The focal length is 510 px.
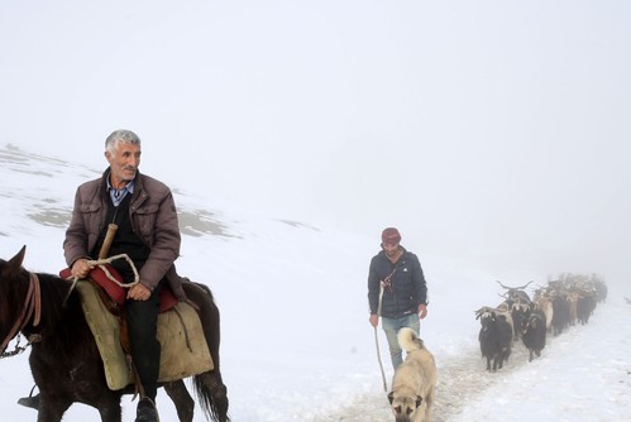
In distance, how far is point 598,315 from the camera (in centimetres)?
3135

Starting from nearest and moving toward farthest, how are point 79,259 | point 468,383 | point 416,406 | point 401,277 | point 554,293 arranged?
point 79,259 < point 416,406 < point 401,277 < point 468,383 < point 554,293

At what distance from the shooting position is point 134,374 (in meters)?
4.95

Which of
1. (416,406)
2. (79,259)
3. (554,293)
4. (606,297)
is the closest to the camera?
(79,259)

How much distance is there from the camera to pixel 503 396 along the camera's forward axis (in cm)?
1027

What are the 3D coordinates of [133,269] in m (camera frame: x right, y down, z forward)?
(-1.80, 0.58, 4.81)

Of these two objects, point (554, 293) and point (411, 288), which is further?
point (554, 293)

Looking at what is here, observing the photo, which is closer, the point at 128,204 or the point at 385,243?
the point at 128,204

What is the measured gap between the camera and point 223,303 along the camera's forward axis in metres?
17.9

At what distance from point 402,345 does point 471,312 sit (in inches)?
767

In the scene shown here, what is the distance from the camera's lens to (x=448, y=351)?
16.7 meters

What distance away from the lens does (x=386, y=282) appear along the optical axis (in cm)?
996

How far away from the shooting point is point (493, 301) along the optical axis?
107 feet

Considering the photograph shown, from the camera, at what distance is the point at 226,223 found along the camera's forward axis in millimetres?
34842

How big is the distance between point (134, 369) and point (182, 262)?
16.6 m

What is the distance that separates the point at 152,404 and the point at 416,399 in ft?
13.9

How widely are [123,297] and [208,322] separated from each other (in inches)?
63.2

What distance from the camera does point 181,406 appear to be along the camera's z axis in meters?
6.22

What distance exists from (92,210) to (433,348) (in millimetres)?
13873

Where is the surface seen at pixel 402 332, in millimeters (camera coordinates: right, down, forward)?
(1417, 2068, 8730)

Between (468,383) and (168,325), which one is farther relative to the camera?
(468,383)

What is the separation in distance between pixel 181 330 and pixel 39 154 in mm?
57907

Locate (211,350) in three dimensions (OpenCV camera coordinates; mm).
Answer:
(-1326, 1792, 6283)
